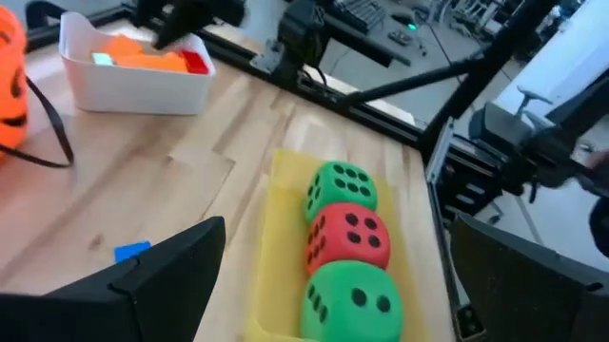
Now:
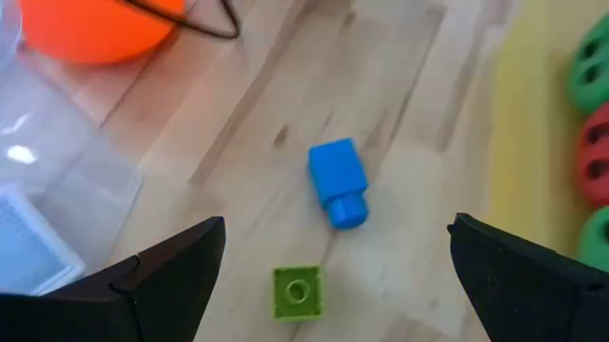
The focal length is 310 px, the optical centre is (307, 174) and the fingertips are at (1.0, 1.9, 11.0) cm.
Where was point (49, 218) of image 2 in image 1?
out of view
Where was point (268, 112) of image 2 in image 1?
[87, 223]
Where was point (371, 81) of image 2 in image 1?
[178, 203]
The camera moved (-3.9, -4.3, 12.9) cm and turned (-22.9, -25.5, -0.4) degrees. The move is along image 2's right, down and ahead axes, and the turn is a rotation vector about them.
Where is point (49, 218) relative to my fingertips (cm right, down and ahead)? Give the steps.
In image 1: out of view, so can't triangulate
Depth by eye ≈ 22.8 cm
Right of the camera ≈ -19.2 cm
Down from the camera ≈ 3.3 cm
Offset = (right, down, depth) - fingertips = (-19.2, 3.3, 22.8) - (1.0, 1.9, 11.0) = (-20.2, 1.4, 11.8) cm
Would closing now pinch that exact spot? no
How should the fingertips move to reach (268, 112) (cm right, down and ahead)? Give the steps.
In image 1: (87, 223)
Lens distortion: small, but the shift is too small to rely on once the turn is undone
Depth by eye ≈ 26.3 cm
Right of the camera = (x - centre x) * depth / focal length = (268 - 307) * 26.3 / 310 = -3.3 cm
Down from the camera = (y - centre y) * depth / focal length = (112 - 174) * 26.3 / 310 = -5.3 cm
Offset = (right, down, depth) - fingertips = (-3.3, -5.3, 26.3) - (1.0, 1.9, 11.0) = (-4.3, -7.2, 15.3) cm
Would closing now pinch that exact spot? no
